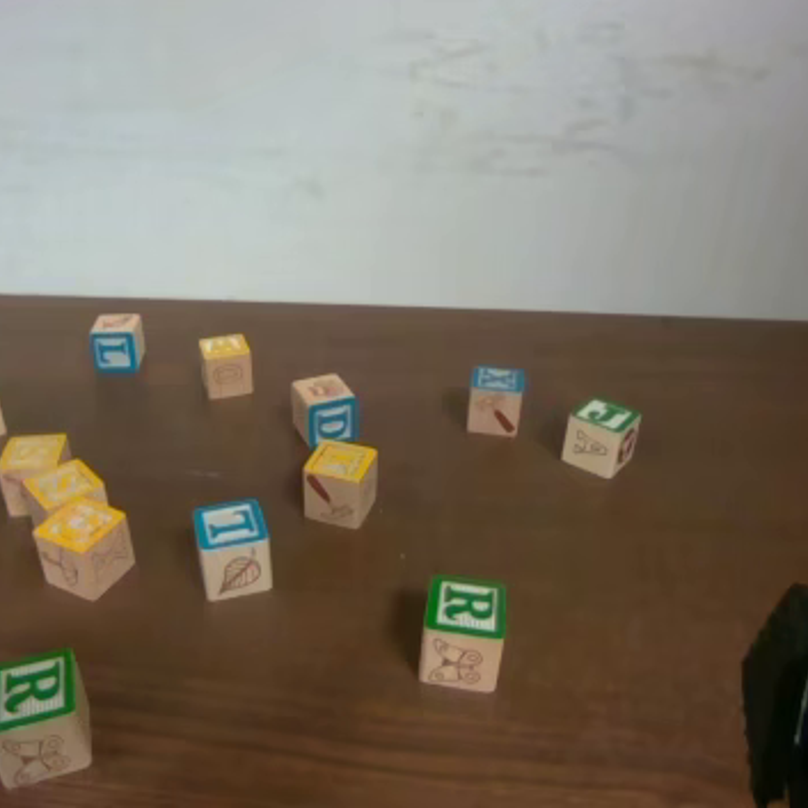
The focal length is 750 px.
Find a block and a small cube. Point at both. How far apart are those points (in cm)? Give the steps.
Block: pixel (461, 655), depth ~ 28.4 cm
Small cube: pixel (603, 422), depth ~ 41.3 cm
Offset in the image plane ~ 13.3 cm
Depth offset = 41.3 - 28.4 = 12.9 cm
Straight-line distance = sqrt(offset in the image plane**2 + depth offset**2) = sqrt(13.3**2 + 12.9**2) = 18.5 cm
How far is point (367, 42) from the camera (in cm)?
52.8
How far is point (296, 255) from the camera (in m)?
0.612
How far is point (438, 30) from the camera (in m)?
0.519
